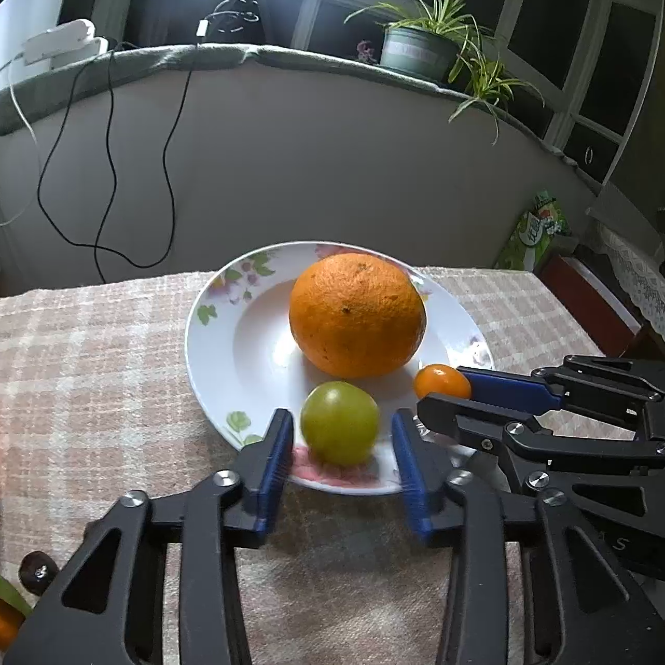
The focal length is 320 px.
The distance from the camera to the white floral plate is 164 mm.
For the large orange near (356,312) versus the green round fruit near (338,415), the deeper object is the large orange.
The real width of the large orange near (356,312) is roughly 68 mm.
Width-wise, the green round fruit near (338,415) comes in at 29 mm.
